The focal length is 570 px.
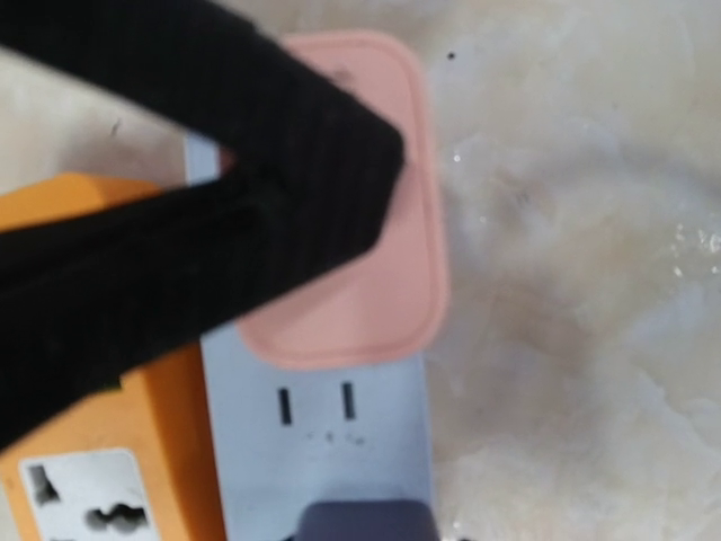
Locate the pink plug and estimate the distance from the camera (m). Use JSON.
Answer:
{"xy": [377, 259], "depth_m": 0.071}

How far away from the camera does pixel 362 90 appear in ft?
0.230

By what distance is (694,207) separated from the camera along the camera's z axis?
13.1 cm

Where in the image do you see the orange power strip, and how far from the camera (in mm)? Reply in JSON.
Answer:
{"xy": [124, 451], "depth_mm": 117}

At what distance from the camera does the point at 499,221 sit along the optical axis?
0.448 ft

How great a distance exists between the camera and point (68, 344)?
0.148ft

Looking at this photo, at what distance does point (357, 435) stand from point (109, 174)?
0.095m

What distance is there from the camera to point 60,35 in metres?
0.033

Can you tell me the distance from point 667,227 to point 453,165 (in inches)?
2.20

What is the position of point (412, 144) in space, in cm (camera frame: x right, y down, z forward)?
(0.7, -1.5, 6.9)

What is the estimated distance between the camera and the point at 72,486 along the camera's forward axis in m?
0.120

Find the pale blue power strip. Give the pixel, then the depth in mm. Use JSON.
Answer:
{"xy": [327, 445], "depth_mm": 114}

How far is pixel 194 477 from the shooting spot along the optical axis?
12.3 cm

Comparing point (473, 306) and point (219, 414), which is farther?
point (473, 306)

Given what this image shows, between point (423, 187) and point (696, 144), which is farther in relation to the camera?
point (696, 144)

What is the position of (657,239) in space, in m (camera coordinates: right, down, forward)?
(0.075, -0.008, 0.132)

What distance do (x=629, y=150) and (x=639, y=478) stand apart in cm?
8.4

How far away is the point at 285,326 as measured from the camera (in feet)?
0.243

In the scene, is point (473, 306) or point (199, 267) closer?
point (199, 267)
